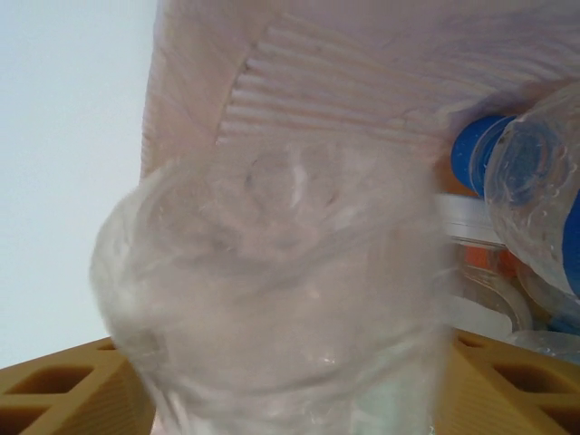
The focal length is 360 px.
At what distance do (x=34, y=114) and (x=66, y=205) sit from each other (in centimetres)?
5.6

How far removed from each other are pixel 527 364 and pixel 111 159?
0.229 meters

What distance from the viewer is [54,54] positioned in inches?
7.45

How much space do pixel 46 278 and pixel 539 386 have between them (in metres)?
0.266

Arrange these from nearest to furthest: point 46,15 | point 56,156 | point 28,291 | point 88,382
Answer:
point 88,382, point 46,15, point 56,156, point 28,291

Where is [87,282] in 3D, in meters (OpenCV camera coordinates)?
(-0.141, 0.046, 0.246)

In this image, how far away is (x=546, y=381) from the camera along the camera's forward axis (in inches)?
2.76

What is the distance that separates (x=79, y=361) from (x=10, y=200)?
7.21 inches

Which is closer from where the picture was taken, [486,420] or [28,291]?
[486,420]

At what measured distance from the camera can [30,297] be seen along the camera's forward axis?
233mm

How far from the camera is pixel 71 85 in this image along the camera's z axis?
198 mm

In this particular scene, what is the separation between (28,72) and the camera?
18.7cm

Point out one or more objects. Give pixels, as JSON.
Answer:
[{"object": "clear bottle", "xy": [282, 282]}]

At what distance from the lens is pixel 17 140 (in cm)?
19.6

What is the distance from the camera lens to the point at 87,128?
20.9 centimetres

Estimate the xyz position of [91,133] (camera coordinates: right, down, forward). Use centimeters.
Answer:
(-11.9, -5.0, 21.1)

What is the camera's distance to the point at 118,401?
2.84 inches

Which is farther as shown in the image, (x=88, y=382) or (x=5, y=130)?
(x=5, y=130)
